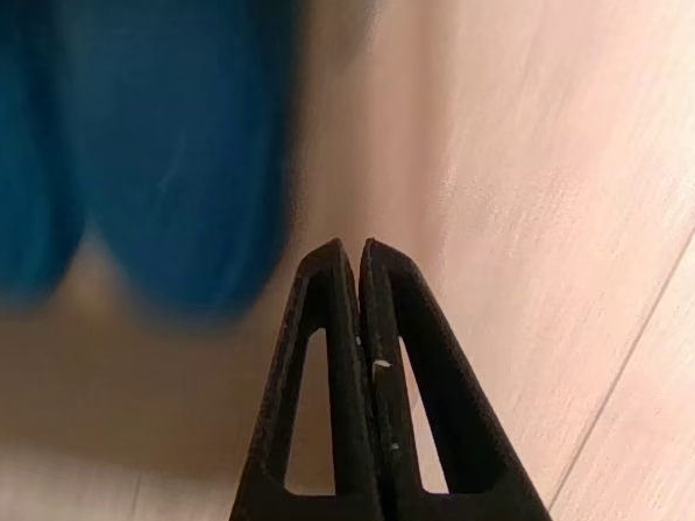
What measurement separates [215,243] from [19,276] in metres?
0.09

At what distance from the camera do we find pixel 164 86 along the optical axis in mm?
261

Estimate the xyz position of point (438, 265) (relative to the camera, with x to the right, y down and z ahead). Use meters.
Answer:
(0.033, 0.002, 0.283)

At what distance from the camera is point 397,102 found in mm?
260

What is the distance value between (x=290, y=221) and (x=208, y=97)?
0.05m

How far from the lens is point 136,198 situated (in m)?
0.28

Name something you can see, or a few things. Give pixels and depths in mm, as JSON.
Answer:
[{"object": "blue sandals", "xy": [104, 102], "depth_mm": 267}]

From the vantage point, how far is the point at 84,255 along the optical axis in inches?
11.76

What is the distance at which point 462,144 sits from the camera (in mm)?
268

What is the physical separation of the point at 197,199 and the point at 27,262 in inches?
3.24

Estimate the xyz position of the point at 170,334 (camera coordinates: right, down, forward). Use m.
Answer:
(-0.075, 0.031, 0.308)

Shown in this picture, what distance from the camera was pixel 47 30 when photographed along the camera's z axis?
0.844 ft

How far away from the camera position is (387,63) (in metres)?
0.26

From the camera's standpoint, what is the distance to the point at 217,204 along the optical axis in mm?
278

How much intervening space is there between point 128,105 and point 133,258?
6.2cm
